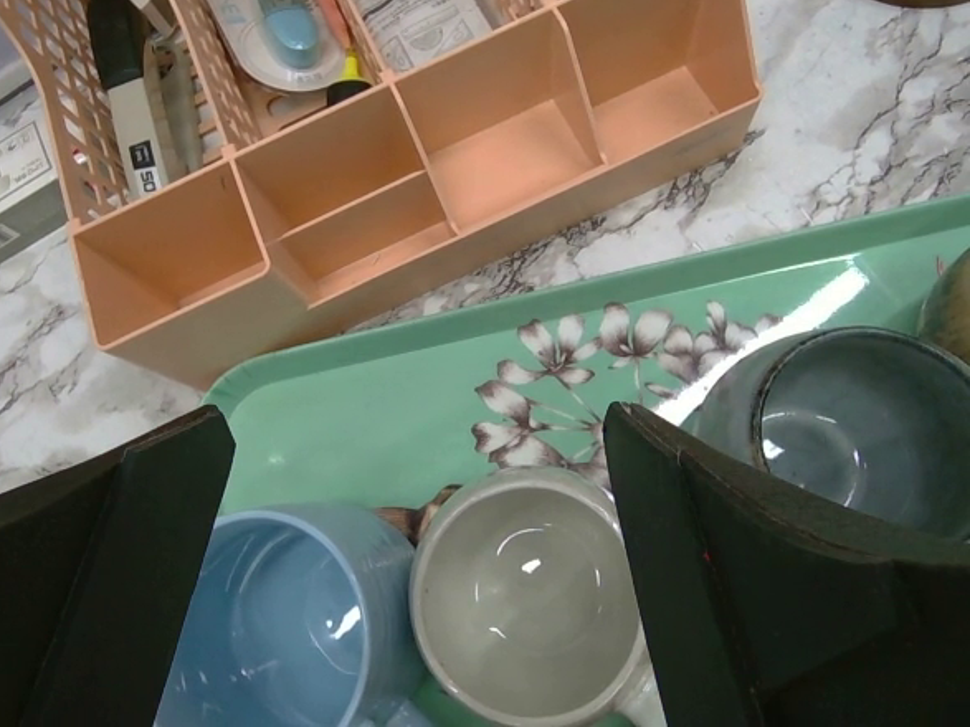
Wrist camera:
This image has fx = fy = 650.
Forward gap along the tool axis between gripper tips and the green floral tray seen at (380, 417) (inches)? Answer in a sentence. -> The forward offset of the green floral tray seen at (380, 417) from the gripper's fingertips along the gripper's axis is 3.9 inches.
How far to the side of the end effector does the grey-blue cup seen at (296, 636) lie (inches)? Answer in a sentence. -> Measured sideways from the fingers, the position of the grey-blue cup seen at (296, 636) is 2.5 inches to the left.
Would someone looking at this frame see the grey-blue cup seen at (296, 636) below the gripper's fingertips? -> Yes.
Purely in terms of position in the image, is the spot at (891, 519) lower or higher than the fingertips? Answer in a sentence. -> In the image, the spot at (891, 519) appears lower than the fingertips.
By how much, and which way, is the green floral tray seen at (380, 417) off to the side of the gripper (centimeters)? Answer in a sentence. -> For the fingers to line up with the green floral tray seen at (380, 417), the hand should shift 2.6 centimeters to the left.
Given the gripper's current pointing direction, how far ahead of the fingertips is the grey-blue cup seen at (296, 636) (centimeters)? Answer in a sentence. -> The remaining forward travel before the fingers are even with the grey-blue cup seen at (296, 636) is 0.6 centimeters.
